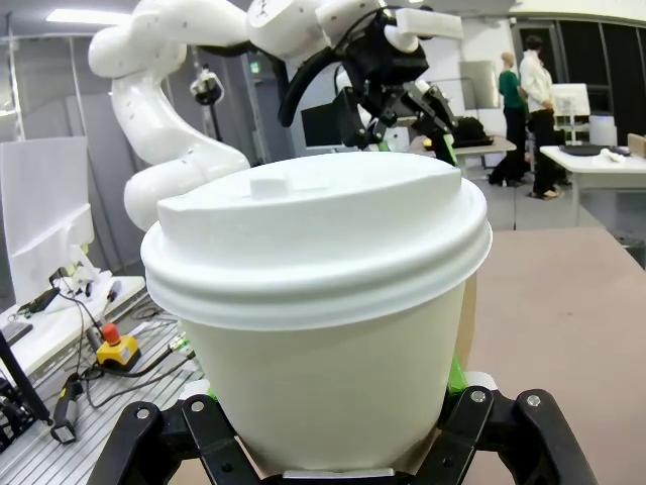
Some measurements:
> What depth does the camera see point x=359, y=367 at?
Roughly 68 millimetres.
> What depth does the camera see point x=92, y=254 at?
Roughly 3077 millimetres.
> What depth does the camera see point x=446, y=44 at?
Roughly 5032 millimetres.
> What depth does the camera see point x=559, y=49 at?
Roughly 4229 millimetres.
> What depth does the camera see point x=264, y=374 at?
Roughly 69 millimetres.
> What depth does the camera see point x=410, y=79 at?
Roughly 372 millimetres.
